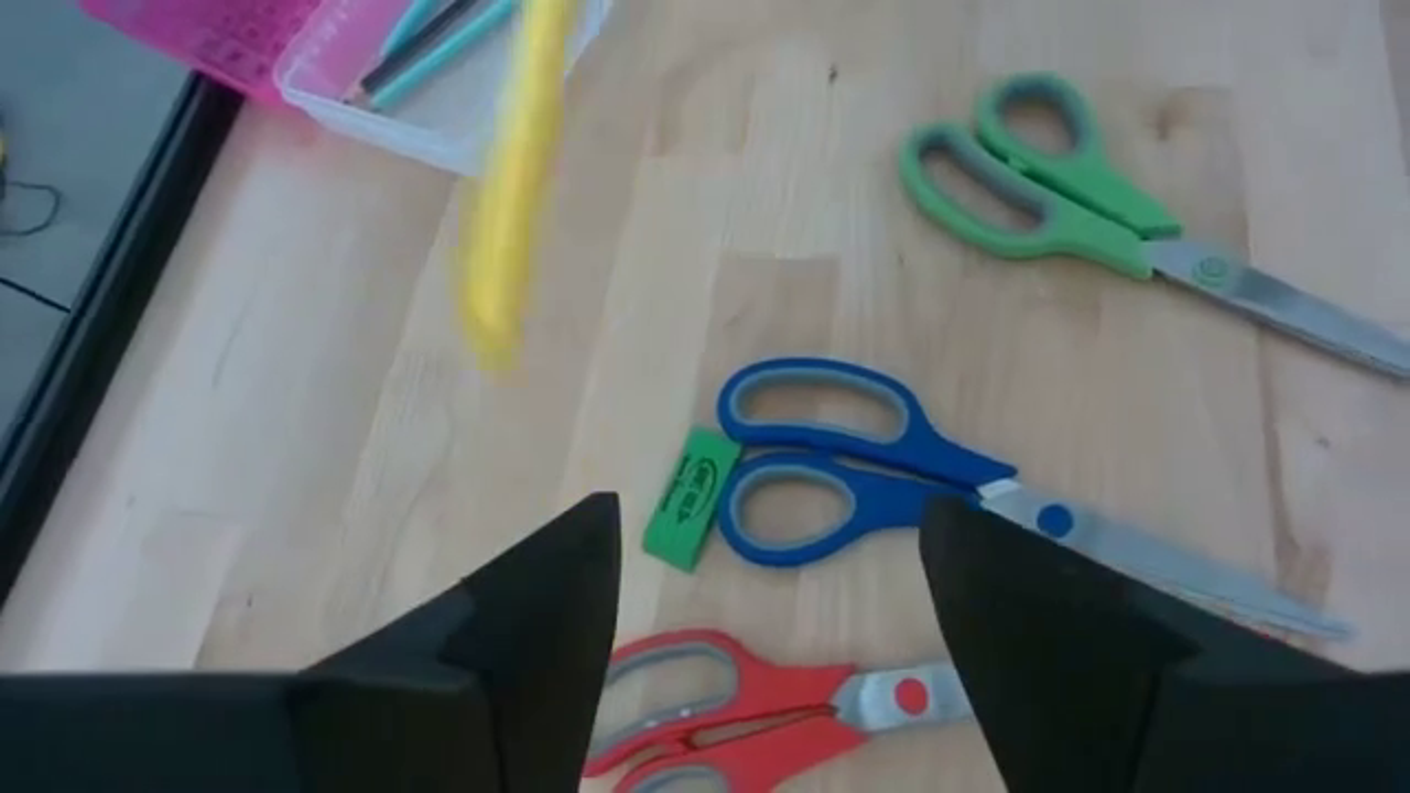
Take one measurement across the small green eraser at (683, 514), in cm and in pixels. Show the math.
Actual size ≈ 4.9 cm
Edge pixels: (665, 560), (717, 432)
Size in pixels = √((717 - 665)² + (560 - 432)²) = 138 px
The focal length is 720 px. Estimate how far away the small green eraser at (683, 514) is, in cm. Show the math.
Depth = focal length × actual size / size in pixels = 720 × 4.9 / 138 = 25.6 cm
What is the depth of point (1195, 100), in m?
0.266
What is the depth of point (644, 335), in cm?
28.6
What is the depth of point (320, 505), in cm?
29.4
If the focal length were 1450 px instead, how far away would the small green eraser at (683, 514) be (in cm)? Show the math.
Depth = focal length × actual size / size in pixels = 1450 × 4.9 / 138 = 51.5 cm
